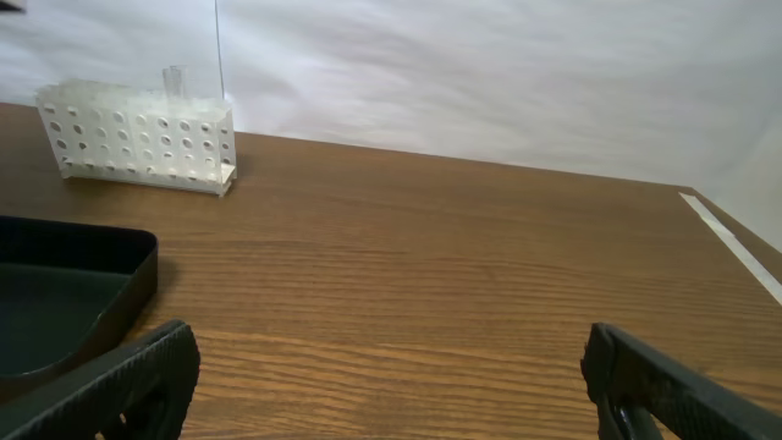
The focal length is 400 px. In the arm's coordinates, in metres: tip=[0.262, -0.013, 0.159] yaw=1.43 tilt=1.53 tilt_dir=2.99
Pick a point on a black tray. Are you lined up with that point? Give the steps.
Black tray: pixel (77, 268)
Going straight down, the gripper lands: below the image
Gap right in the image ≈ -0.242 m
Gap up in the image ≈ 0.189 m
Image right, in the arm's axes = (cos(yaw), sin(yaw)) = (cos(1.43), sin(1.43)) = (0.140, 0.990)
Image up, in the arm's axes = (-sin(yaw), cos(yaw)) = (-0.990, 0.140)
Move = gap right × image right + gap up × image up = -0.242 × (0.140, 0.990) + 0.189 × (-0.990, 0.140) = (-0.221, -0.213) m
Target = tip + move = (0.262, -0.013) + (-0.221, -0.213) = (0.041, -0.226) m
Distance to move = √((-0.221)² + (-0.213)²) = 0.307 m
Lined up (within 0.02 m)? 0.307 ≥ 0.02, so no
